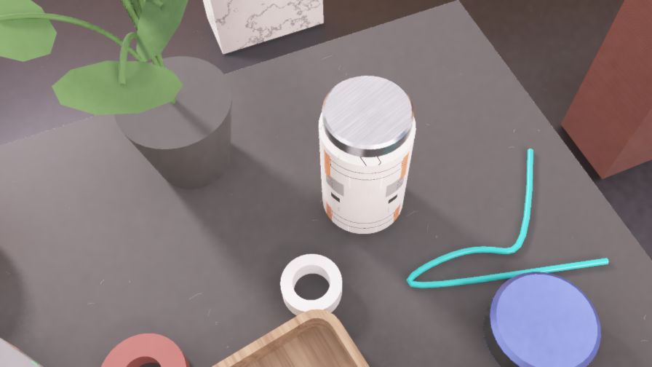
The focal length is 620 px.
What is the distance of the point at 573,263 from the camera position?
0.536m

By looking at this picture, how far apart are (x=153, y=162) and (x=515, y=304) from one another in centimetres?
32.7

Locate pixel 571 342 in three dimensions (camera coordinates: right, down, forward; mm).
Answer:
(187, 121, 471)

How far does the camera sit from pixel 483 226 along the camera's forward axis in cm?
56.2

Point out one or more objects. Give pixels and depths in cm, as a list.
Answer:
- can (541, 323): 47.9 cm
- jar (365, 152): 44.7 cm

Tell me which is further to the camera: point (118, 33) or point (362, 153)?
point (118, 33)

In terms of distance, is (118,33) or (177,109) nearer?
(177,109)

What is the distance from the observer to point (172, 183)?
1.916 ft

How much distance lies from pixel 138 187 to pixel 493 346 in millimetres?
352

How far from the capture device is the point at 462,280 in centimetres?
53.0

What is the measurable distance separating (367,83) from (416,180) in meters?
0.149

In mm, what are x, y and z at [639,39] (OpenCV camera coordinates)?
(691, -317, 1361)

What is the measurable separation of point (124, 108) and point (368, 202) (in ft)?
0.762

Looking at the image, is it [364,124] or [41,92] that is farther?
[41,92]

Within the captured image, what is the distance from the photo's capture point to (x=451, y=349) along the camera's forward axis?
50.5 cm

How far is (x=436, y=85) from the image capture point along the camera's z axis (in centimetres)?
64.7

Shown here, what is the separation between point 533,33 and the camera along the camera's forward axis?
1944 millimetres

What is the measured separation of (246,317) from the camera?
52.3 cm
